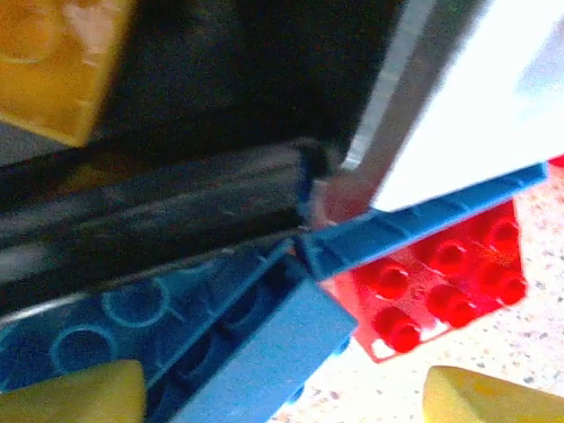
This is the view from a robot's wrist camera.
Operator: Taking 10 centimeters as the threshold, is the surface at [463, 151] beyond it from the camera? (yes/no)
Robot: No.
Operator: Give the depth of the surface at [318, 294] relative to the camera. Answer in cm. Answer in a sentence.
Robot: The depth is 9.0 centimeters.
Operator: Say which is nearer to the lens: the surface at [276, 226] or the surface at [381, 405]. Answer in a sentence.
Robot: That's the surface at [276, 226].
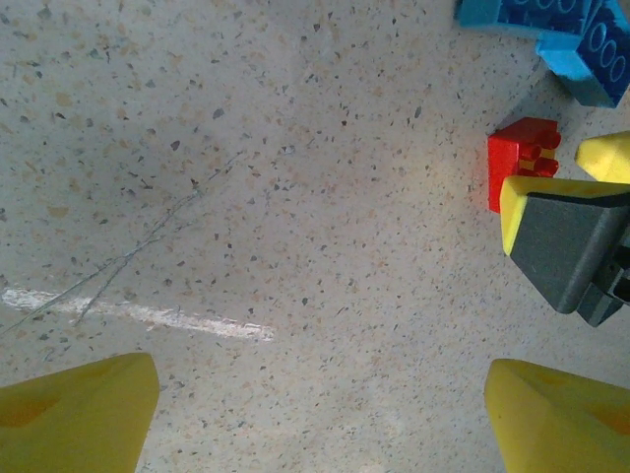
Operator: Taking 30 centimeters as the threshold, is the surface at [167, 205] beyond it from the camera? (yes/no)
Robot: No.
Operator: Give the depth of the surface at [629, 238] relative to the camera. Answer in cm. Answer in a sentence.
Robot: The depth is 14.6 centimeters.
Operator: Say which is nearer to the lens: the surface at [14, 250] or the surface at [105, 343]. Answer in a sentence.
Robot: That's the surface at [14, 250].
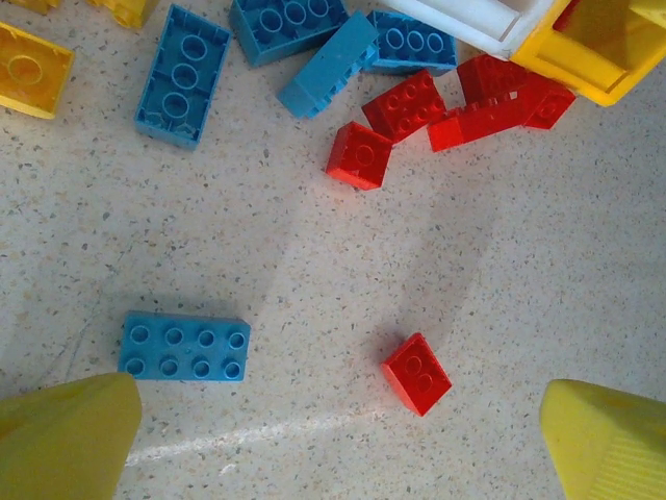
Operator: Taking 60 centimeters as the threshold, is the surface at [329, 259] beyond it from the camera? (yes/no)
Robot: No.
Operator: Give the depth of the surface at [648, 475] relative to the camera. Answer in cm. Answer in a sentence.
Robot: The depth is 6.3 centimeters.
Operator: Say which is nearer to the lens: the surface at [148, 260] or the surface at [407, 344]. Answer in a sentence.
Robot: That's the surface at [148, 260].
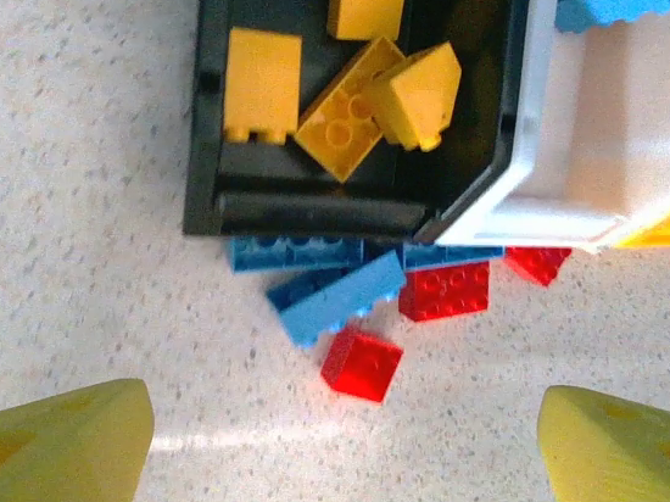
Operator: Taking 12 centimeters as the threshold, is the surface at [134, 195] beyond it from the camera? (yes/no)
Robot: Yes.
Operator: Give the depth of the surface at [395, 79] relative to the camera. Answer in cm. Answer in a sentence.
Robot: The depth is 18.5 centimeters.
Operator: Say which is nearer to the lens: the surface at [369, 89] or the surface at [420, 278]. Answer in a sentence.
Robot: That's the surface at [369, 89].
